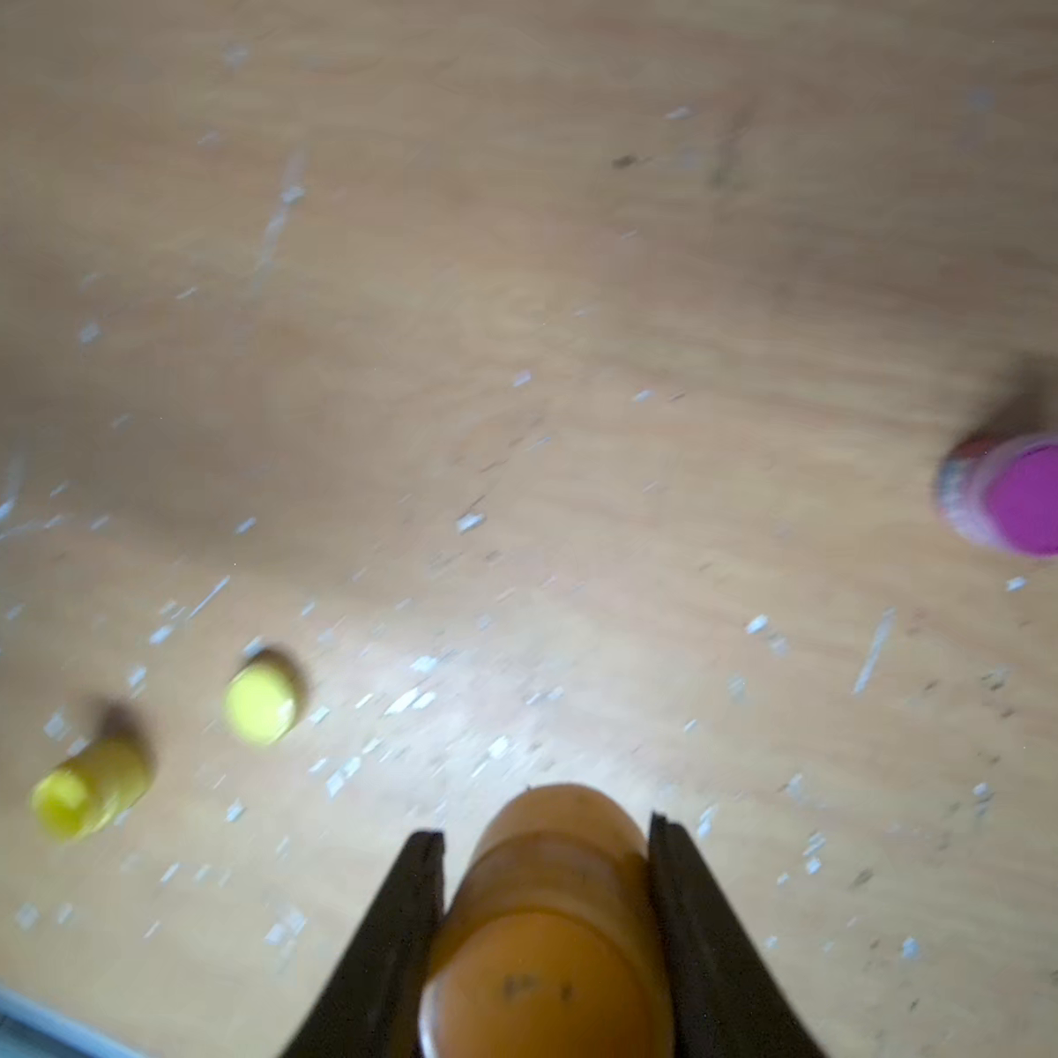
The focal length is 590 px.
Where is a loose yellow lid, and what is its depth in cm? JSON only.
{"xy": [262, 699], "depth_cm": 26.2}
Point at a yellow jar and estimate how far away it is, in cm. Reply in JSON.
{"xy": [92, 787], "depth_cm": 26.5}
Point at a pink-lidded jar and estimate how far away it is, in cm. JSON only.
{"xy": [1034, 495], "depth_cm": 16.9}
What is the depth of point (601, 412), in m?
0.222
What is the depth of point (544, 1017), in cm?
6.4
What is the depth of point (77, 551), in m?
0.279
